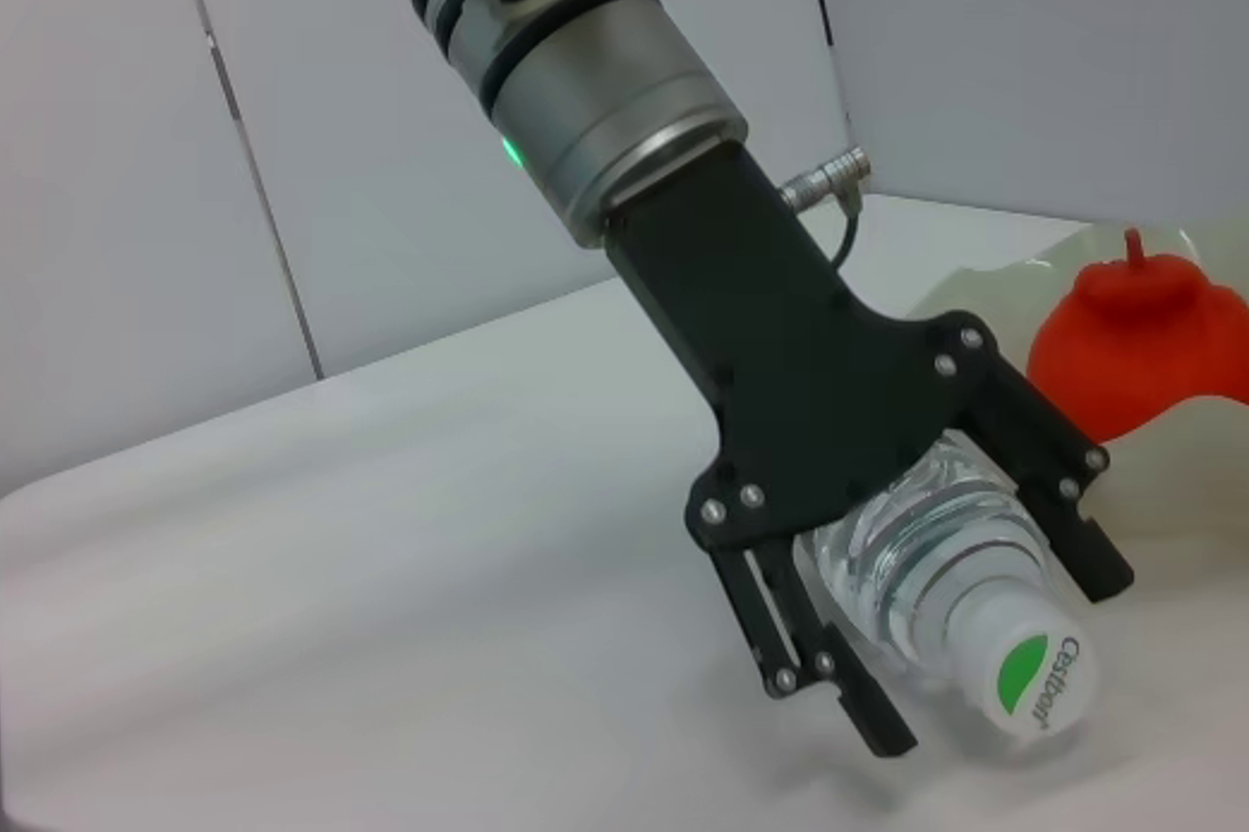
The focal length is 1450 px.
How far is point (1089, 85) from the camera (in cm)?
81.1
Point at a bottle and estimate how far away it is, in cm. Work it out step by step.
Pixel: (936, 569)
Endpoints: (897, 663), (1046, 554)
Size in the image = √((1046 - 897)² + (663 - 554)²) = 185 px
Physical size ≈ 5.1 cm
Depth = focal length · physical size / size in the image = 1450 · 5.1 / 185 = 40.0 cm
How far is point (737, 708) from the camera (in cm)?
43.8
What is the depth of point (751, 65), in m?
1.034
